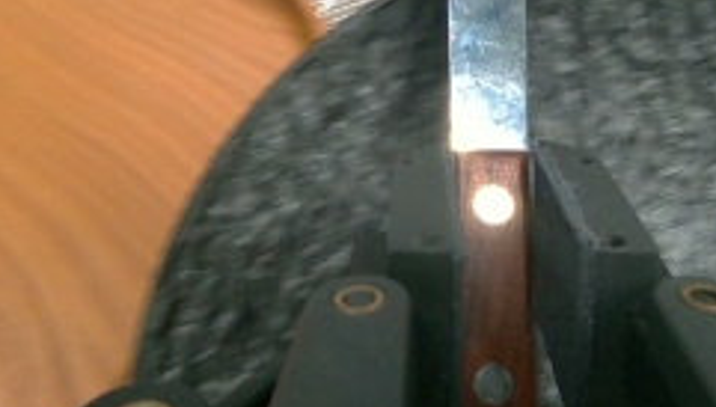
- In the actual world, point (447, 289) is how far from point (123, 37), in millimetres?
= 139
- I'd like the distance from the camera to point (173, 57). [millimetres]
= 175
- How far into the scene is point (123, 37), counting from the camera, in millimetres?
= 180
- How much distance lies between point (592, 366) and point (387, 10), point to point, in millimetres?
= 94
